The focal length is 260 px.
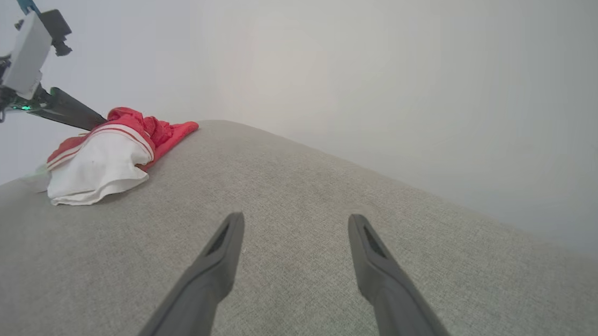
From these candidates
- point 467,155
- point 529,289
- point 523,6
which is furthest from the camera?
point 467,155

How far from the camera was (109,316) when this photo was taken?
6.38 inches

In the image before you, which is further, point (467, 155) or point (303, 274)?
point (467, 155)

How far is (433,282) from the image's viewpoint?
177mm

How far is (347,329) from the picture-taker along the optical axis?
15.1 centimetres

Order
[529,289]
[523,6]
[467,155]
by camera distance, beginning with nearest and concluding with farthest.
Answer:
[529,289] < [523,6] < [467,155]

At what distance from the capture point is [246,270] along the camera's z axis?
0.188 metres

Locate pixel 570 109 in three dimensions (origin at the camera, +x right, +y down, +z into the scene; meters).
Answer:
(0.297, -0.064, 0.284)

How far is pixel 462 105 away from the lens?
360 millimetres

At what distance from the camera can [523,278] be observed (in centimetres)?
17.6

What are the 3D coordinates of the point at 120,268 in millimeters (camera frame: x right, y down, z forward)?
(-137, 78, 194)

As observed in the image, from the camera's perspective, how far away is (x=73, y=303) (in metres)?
0.171

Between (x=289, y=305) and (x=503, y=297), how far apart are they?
13.7 cm

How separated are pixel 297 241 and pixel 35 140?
3.345ft

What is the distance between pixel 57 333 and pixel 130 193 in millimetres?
152

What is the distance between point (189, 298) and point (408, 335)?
55 mm

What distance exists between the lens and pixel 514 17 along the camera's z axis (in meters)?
0.287

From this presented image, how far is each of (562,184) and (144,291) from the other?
453 mm

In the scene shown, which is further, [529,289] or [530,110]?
[530,110]

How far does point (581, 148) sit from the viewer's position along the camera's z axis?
0.950 feet

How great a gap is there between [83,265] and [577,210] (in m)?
0.522

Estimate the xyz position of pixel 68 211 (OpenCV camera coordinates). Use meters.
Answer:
(-0.240, 0.045, 0.260)
